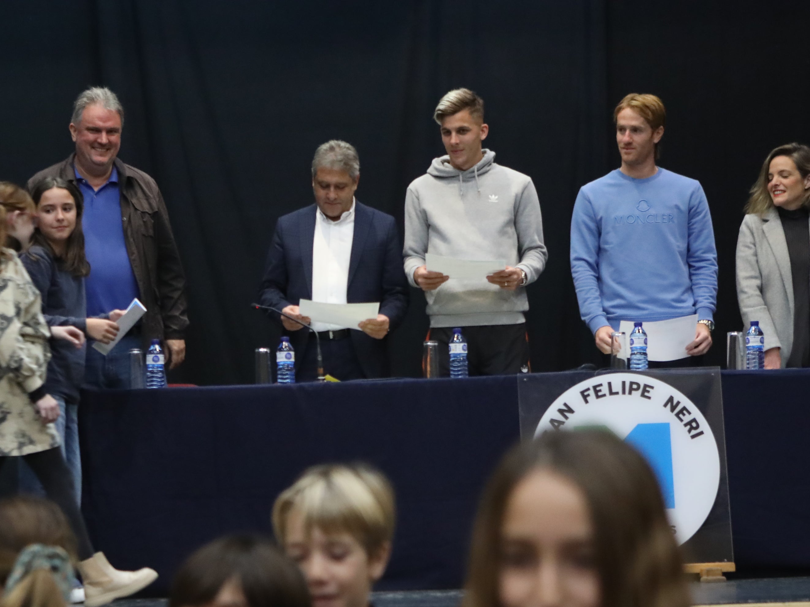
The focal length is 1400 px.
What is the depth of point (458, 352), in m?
5.438
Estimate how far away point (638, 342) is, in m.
5.203
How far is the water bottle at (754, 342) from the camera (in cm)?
548.0
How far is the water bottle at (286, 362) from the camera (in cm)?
544.1
